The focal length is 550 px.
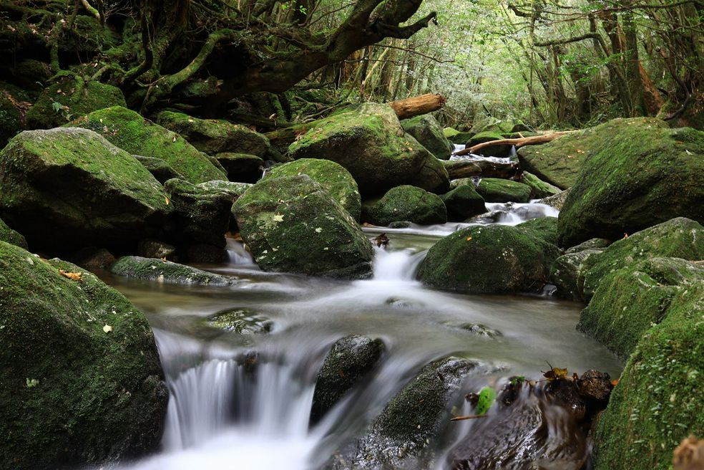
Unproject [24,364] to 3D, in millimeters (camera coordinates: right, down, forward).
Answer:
(-1532, 604, 2576)

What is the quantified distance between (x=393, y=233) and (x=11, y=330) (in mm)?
6775

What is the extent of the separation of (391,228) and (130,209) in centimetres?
483

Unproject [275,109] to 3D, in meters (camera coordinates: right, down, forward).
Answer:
(-2.05, -3.35, 14.78)

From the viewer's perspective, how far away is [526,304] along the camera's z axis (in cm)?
527

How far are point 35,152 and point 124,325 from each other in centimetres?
315

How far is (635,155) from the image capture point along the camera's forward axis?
593 centimetres

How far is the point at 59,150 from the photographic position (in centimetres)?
565

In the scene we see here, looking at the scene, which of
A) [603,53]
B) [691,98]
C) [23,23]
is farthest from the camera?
[603,53]

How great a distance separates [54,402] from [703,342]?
9.17ft

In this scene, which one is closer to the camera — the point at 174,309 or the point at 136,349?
the point at 136,349

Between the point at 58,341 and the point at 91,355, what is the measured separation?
201mm

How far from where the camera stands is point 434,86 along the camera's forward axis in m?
30.2

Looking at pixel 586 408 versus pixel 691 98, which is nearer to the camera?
pixel 586 408

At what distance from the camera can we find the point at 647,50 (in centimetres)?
1468

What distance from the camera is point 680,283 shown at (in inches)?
136

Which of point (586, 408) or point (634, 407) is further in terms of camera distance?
point (586, 408)

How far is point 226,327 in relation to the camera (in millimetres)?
4145

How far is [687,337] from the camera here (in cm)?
203

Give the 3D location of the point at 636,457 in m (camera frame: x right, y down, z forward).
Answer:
(1.04, 0.81, 2.01)

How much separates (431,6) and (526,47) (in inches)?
167

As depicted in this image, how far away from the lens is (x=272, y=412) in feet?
11.7

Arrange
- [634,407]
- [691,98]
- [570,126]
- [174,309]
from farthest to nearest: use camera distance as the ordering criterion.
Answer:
1. [570,126]
2. [691,98]
3. [174,309]
4. [634,407]
